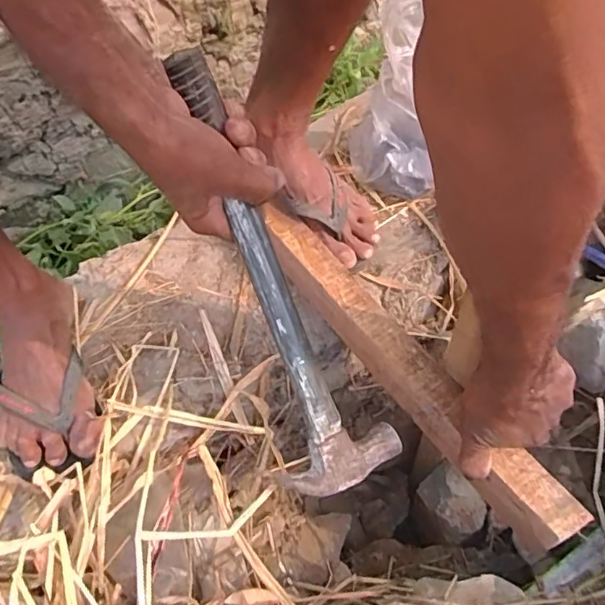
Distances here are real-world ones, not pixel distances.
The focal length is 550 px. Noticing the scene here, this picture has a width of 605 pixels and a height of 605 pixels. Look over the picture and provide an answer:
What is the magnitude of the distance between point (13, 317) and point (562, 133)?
51.9 cm

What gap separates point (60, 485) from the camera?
0.488 metres

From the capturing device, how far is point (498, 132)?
225mm

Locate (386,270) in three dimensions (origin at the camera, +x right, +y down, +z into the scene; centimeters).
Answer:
(10.3, -4.0, 67.3)

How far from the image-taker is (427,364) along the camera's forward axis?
1.752ft

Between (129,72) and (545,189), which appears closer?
(545,189)

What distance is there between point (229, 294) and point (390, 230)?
0.223 m

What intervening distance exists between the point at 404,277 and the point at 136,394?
13.32 inches

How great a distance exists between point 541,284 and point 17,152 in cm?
124.4

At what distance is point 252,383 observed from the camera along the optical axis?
1.962 ft

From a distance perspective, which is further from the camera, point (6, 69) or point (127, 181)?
point (127, 181)

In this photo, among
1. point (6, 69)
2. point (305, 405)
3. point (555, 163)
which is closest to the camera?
point (555, 163)

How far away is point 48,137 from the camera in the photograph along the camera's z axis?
1251 millimetres

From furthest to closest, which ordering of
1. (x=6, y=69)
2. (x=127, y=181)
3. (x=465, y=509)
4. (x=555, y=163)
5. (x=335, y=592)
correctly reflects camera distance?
(x=127, y=181)
(x=6, y=69)
(x=465, y=509)
(x=335, y=592)
(x=555, y=163)

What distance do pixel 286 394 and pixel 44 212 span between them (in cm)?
100.5

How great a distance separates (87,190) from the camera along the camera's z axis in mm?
1371

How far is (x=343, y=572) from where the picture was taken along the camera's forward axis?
0.593 m

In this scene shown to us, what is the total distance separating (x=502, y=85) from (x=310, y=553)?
525 millimetres

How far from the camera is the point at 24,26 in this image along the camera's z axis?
0.313 metres

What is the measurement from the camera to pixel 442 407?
50.5 centimetres

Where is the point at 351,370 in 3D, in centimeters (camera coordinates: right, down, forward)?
(6.0, 8.3, 67.1)

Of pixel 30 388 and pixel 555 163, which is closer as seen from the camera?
pixel 555 163

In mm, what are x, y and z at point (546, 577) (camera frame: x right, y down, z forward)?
(209, 235, 468)
